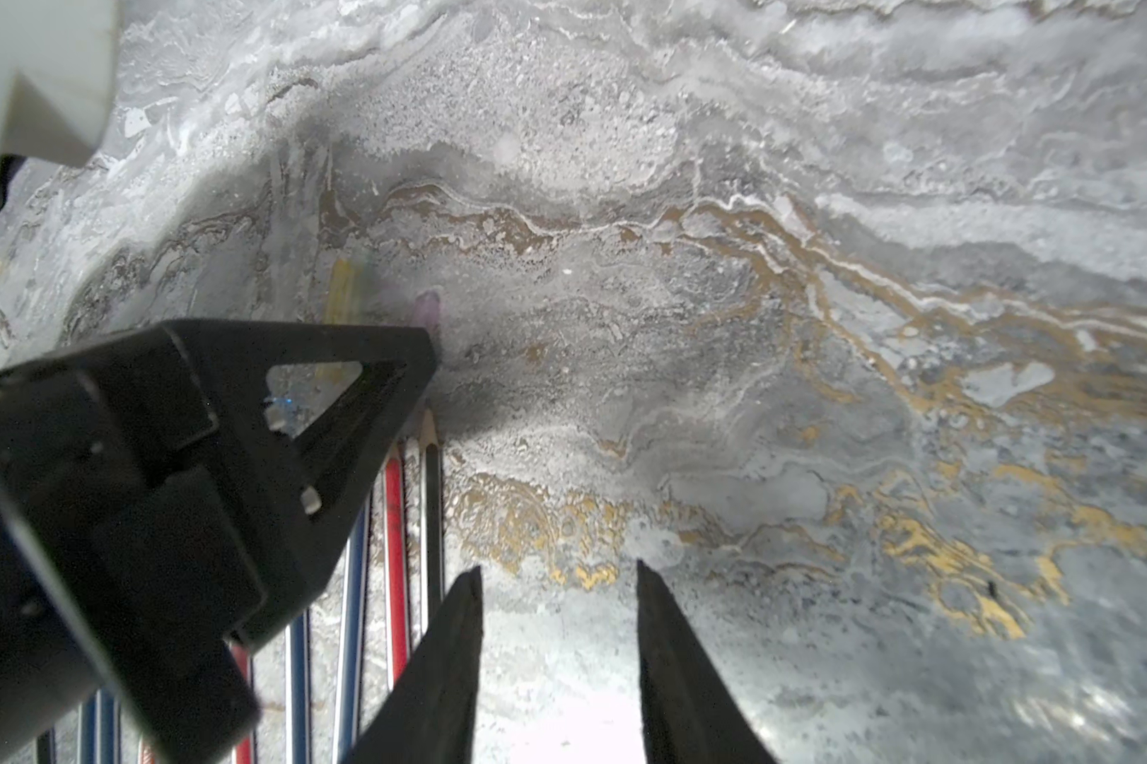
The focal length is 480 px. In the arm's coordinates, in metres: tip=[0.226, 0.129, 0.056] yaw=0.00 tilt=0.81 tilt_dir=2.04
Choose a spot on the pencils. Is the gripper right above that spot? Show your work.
Pencils: at (395, 539)
Where the gripper would land: (566, 601)
Error right in the image: about -0.088 m
Error up in the image: about -0.001 m
Image right, in the arm's axes = (cos(yaw), sin(yaw)) = (cos(0.00), sin(0.00)) = (1.000, 0.000)
Image up, in the arm's axes = (-sin(yaw), cos(yaw)) = (0.000, 1.000)
Move = error right * image right + error up * image up = -0.088 * (1.000, 0.000) + (-0.001) * (0.000, 1.000) = (-0.088, -0.001) m
Goal = tip + move = (0.226, 0.129) + (-0.088, -0.001) = (0.138, 0.128) m
Length of the move = sqrt((-0.088)^2 + (-0.001)^2) = 0.088 m
Lined up (within 0.02 m)? 0.088 >= 0.02, so no
